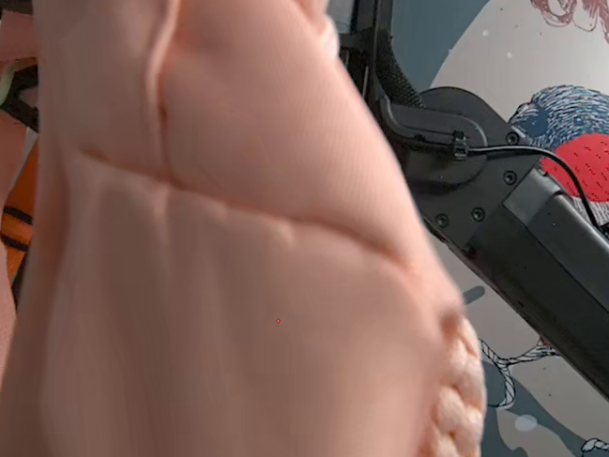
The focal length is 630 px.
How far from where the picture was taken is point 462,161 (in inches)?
11.29

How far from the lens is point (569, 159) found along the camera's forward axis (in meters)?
0.626

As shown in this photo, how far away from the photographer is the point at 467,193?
0.967ft

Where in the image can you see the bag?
(218,355)

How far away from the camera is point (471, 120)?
11.58 inches
